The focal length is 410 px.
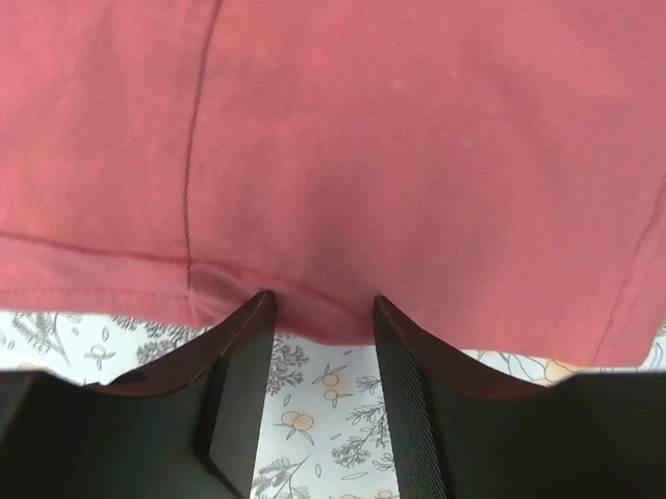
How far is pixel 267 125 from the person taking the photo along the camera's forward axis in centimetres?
12.1

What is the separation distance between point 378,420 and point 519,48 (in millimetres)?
154

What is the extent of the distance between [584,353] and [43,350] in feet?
0.725

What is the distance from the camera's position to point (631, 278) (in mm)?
143

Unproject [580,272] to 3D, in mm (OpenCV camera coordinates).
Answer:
(90, 7, 143)

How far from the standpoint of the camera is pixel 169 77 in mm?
115

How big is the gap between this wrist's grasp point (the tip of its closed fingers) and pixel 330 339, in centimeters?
1.9

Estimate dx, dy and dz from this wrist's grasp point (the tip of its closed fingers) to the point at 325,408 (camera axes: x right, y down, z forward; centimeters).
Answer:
(0.2, 5.1, 3.1)

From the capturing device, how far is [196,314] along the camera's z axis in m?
0.156

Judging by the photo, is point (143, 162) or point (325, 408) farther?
point (325, 408)

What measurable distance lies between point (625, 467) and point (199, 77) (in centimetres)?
12.2

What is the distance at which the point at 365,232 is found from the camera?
0.450 ft

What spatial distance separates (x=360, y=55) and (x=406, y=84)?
0.59 inches

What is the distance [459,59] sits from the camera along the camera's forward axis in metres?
0.110

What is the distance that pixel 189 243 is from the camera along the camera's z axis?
141mm

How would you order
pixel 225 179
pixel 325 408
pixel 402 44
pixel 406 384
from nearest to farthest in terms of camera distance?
pixel 406 384 → pixel 402 44 → pixel 225 179 → pixel 325 408

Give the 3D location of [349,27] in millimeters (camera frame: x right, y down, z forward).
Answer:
(6, -60, 107)

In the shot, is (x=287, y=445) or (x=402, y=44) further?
(x=287, y=445)

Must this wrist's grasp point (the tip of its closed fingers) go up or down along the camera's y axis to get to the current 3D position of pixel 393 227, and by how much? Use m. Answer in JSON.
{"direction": "up", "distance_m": 0.027}

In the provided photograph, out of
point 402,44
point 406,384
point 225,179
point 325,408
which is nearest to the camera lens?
point 406,384

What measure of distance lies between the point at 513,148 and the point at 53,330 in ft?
0.596

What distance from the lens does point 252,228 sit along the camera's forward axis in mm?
137

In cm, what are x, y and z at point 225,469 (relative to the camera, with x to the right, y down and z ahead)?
(-1.9, 4.2, 7.9)

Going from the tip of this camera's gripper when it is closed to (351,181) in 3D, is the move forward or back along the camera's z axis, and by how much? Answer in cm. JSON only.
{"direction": "back", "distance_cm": 2.1}

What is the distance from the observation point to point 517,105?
0.116 meters

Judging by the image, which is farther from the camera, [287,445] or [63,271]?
[287,445]
